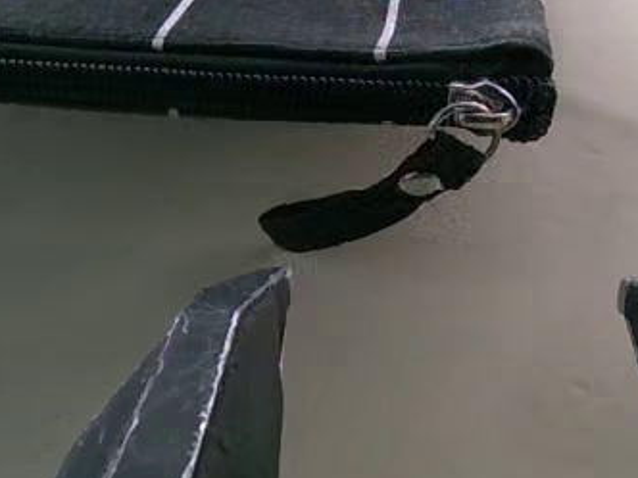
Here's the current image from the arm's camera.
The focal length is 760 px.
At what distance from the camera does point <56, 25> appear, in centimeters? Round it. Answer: 14 cm
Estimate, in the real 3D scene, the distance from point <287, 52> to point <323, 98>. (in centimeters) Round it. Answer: 1 cm
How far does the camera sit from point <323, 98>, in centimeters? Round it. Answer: 13 cm
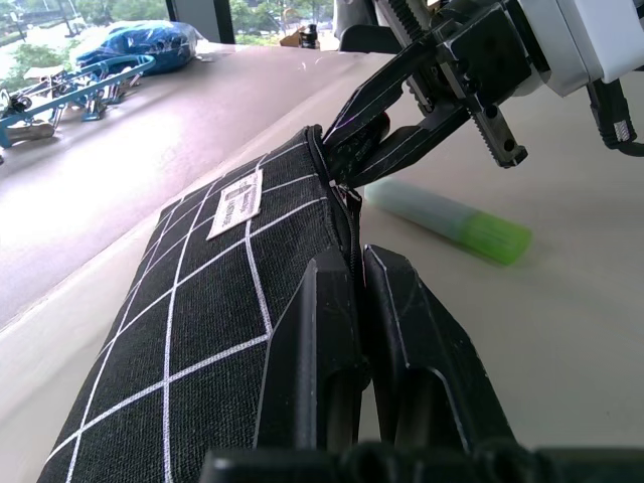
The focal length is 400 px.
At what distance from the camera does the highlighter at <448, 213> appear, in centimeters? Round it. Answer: 24 cm
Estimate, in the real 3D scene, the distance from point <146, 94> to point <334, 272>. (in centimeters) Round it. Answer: 50 cm
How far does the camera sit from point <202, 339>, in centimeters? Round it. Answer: 12 cm
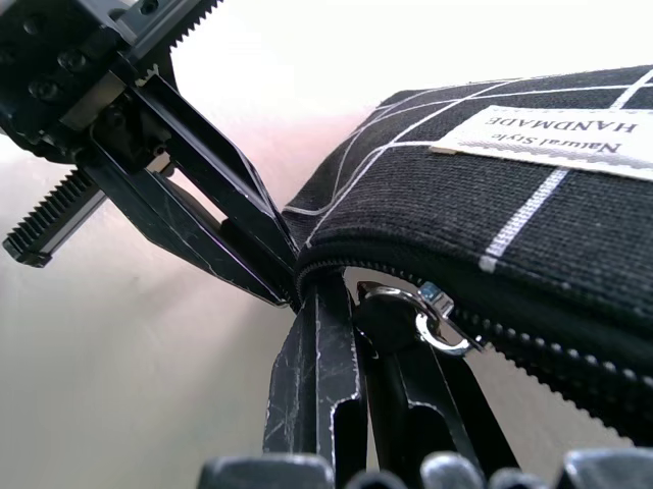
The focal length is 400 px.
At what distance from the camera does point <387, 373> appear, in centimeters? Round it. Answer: 7 cm
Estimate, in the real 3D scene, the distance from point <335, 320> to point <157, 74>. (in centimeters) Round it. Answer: 9 cm
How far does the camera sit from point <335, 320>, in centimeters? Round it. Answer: 7 cm
